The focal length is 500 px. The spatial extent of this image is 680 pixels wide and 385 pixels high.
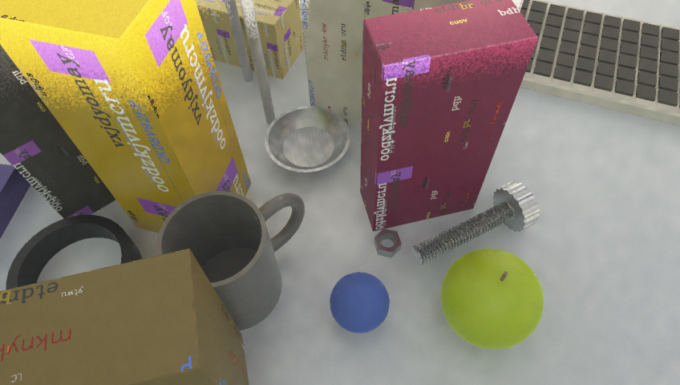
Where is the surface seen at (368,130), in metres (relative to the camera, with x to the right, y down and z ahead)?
(0.019, -0.042, 0.338)

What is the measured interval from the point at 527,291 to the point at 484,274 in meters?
0.028

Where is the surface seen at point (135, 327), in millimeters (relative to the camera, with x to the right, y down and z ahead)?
(-93, 62, 227)

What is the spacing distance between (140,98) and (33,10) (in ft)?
0.204

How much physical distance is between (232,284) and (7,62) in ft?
0.628

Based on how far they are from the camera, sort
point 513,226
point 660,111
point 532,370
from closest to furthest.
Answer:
point 532,370, point 513,226, point 660,111

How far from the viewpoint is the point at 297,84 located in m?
0.508

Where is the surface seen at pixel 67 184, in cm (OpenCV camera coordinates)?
(-21.4, -0.6, 39.1)

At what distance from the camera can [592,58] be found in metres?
0.496

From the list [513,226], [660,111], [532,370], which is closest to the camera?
[532,370]

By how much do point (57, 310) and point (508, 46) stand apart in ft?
0.868

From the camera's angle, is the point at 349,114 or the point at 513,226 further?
the point at 349,114

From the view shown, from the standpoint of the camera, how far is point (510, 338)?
31.9 cm

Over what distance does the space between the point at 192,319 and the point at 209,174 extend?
0.146 metres

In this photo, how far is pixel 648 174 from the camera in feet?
1.435

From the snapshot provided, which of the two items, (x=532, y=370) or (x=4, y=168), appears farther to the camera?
(x=4, y=168)

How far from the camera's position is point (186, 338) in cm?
22.4

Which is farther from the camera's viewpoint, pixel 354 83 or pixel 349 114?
pixel 349 114

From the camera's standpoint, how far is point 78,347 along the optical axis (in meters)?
0.223

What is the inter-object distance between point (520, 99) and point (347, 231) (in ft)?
0.739

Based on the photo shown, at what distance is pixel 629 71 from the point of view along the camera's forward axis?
0.483m

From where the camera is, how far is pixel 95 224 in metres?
0.395

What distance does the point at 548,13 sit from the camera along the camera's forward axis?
0.538 m
